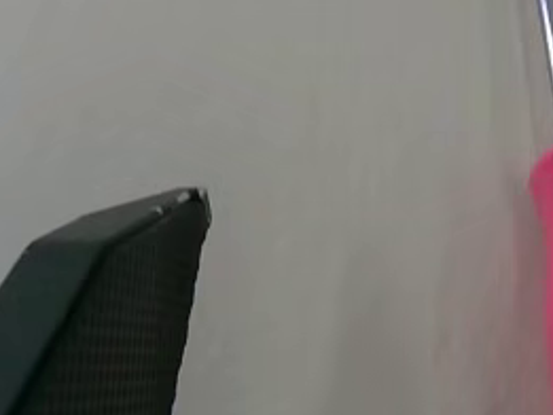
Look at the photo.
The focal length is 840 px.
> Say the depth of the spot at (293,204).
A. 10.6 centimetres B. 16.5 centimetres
B
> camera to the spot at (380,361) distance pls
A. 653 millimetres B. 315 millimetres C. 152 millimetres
C
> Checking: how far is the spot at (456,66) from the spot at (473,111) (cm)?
1.1 centimetres
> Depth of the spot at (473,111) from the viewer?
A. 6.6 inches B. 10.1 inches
A
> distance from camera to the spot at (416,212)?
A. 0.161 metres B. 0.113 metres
A
